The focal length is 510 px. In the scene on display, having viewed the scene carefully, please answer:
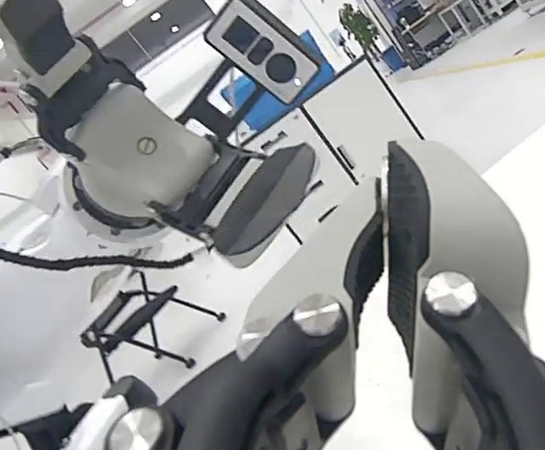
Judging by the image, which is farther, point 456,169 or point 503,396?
point 456,169

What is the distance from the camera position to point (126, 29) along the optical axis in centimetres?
638.3

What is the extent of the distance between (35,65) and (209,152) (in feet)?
0.271

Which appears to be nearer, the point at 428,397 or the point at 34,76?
the point at 428,397

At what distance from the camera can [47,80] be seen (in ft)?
0.757

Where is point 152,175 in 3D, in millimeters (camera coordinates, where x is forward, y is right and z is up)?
(251, -55, 25)

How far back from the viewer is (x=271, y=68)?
11.57 inches

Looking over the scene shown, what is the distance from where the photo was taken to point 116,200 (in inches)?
10.60

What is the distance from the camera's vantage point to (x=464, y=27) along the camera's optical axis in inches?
218.37

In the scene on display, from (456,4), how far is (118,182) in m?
6.245

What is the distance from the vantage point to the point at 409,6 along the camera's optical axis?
5688 mm

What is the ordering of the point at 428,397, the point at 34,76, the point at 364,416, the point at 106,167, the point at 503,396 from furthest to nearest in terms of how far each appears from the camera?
the point at 364,416 → the point at 106,167 → the point at 34,76 → the point at 428,397 → the point at 503,396

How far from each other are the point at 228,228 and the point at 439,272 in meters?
0.166

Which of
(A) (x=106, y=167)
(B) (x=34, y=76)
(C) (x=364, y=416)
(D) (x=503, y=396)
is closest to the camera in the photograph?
(D) (x=503, y=396)

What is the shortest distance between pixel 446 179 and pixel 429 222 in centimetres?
1.1

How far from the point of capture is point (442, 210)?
89 mm

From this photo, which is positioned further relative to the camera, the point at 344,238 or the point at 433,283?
the point at 344,238

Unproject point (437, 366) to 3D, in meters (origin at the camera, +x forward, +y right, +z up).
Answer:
(0.084, 0.028, -0.023)

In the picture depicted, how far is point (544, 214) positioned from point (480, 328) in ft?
1.470

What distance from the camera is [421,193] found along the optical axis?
0.096 m

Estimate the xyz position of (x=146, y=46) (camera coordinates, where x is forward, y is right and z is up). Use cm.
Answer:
(638.6, -153.8, 222.1)

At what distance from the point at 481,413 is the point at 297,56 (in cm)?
25.1

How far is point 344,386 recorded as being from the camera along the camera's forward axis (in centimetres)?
9.0
